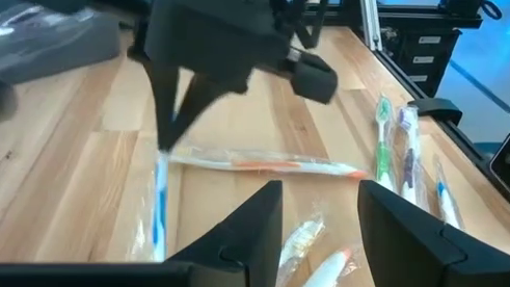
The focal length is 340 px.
What is the fingertip distance to the orange-pink toothbrush at [319, 274]?
12.6 centimeters
